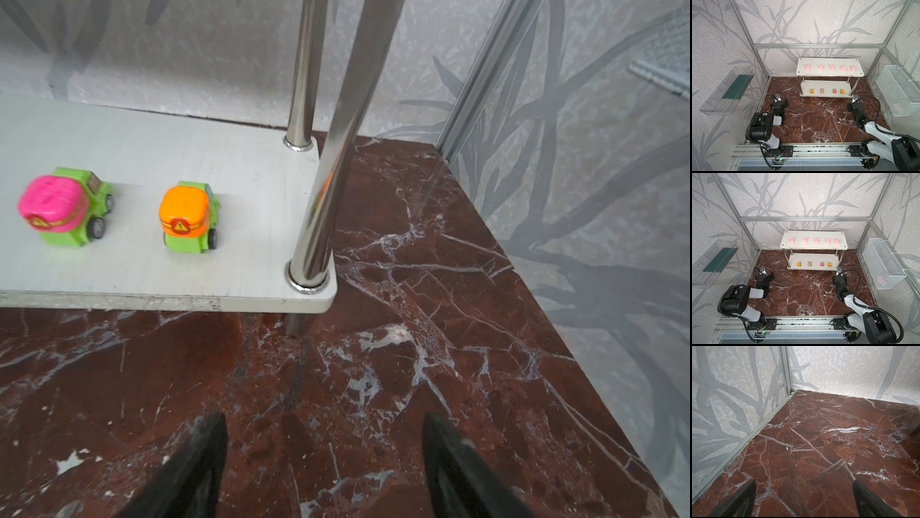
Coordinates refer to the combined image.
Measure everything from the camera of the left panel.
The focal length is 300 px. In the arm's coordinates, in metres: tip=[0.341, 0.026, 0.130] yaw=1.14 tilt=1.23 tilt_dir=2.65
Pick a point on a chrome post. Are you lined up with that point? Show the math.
Chrome post: pixel (338, 140)
Spot straight below the gripper: (284, 490)
Gap right in the picture ≈ 0.003 m
Gap up in the picture ≈ 0.095 m
Picture right, in the arm's axes = (cos(yaw), sin(yaw)) = (cos(1.14), sin(1.14)) = (0.418, 0.909)
Picture up, in the arm's axes = (-sin(yaw), cos(yaw)) = (-0.909, 0.418)
Move = gap right · picture right + gap up · picture up = 0.003 · (0.418, 0.909) + 0.095 · (-0.909, 0.418) = (-0.085, 0.042) m
New position = tip + move = (0.341, 0.026) + (-0.085, 0.042) = (0.256, 0.068) m
Length of the move = √((-0.085)² + 0.042²) = 0.095 m
Lined up (within 0.02 m)? 0.095 ≥ 0.02, so no
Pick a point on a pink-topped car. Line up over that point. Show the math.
Pink-topped car: pixel (63, 207)
Spot straight below the gripper: (284, 490)
Gap right in the picture ≈ -0.136 m
Gap up in the picture ≈ 0.102 m
Picture right, in the arm's axes = (cos(yaw), sin(yaw)) = (cos(1.14), sin(1.14)) = (0.418, 0.909)
Picture up, in the arm's axes = (-sin(yaw), cos(yaw)) = (-0.909, 0.418)
Move = gap right · picture right + gap up · picture up = -0.136 · (0.418, 0.909) + 0.102 · (-0.909, 0.418) = (-0.150, -0.081) m
New position = tip + move = (0.341, 0.026) + (-0.150, -0.081) = (0.191, -0.055) m
Length of the move = √((-0.150)² + (-0.081)²) = 0.170 m
Lined up before moving (within 0.02 m)? 0.170 ≥ 0.02, so no
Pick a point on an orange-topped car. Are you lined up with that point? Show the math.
Orange-topped car: pixel (188, 219)
Spot straight below the gripper: (284, 490)
Gap right in the picture ≈ -0.070 m
Gap up in the picture ≈ 0.103 m
Picture right, in the arm's axes = (cos(yaw), sin(yaw)) = (cos(1.14), sin(1.14)) = (0.418, 0.909)
Picture up, in the arm's axes = (-sin(yaw), cos(yaw)) = (-0.909, 0.418)
Move = gap right · picture right + gap up · picture up = -0.070 · (0.418, 0.909) + 0.103 · (-0.909, 0.418) = (-0.123, -0.021) m
New position = tip + move = (0.341, 0.026) + (-0.123, -0.021) = (0.218, 0.005) m
Length of the move = √((-0.123)² + (-0.021)²) = 0.125 m
Lined up (within 0.02 m)? 0.125 ≥ 0.02, so no
